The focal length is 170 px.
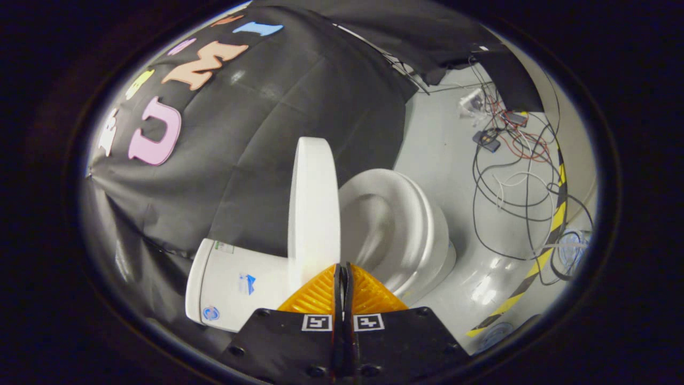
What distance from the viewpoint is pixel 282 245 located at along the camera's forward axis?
0.705 metres

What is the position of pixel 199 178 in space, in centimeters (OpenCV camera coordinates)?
(-54.2, -8.7, 47.5)

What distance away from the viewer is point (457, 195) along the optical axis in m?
0.549

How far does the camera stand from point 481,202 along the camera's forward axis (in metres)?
0.467

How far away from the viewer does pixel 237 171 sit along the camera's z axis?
541mm

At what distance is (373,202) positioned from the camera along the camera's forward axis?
0.329 meters

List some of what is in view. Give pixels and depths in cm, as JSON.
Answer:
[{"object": "toilet lid", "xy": [315, 206], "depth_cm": 14.8}, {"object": "seat", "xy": [414, 219], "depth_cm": 22.8}, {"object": "cistern", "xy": [234, 286], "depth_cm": 30.6}, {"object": "floor", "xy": [443, 155], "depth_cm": 65.6}, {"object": "black cloth wall", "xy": [299, 107], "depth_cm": 56.3}]

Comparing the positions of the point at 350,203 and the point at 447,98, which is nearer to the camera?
the point at 350,203

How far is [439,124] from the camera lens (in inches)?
28.38

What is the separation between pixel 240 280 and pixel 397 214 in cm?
40.0

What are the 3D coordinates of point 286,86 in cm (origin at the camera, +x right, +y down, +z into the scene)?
(-23.1, -49.7, 50.8)

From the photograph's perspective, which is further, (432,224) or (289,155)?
(289,155)

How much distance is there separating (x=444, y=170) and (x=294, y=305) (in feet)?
2.395

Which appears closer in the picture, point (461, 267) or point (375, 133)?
point (461, 267)

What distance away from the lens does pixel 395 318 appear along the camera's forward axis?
0.063m

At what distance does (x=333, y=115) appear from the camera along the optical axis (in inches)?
24.95

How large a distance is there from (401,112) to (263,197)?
839 millimetres

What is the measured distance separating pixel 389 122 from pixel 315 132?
0.388m
